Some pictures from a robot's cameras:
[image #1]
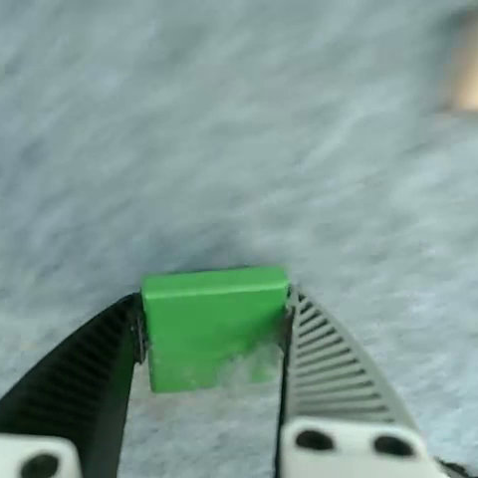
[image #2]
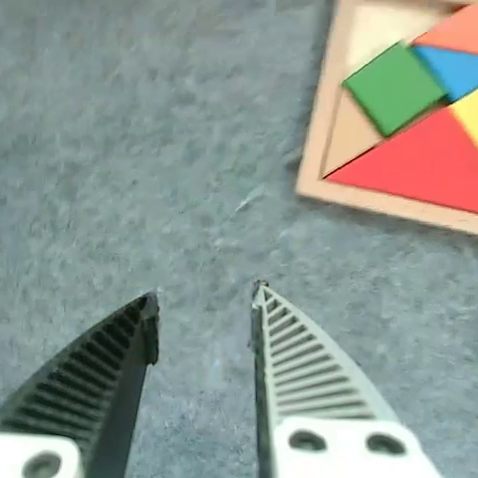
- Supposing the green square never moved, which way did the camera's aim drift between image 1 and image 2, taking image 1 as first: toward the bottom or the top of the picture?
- The bottom
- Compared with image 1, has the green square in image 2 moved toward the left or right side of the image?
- Right
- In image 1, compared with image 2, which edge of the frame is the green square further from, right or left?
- Right
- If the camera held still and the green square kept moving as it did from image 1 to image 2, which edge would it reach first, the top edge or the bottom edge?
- The top edge
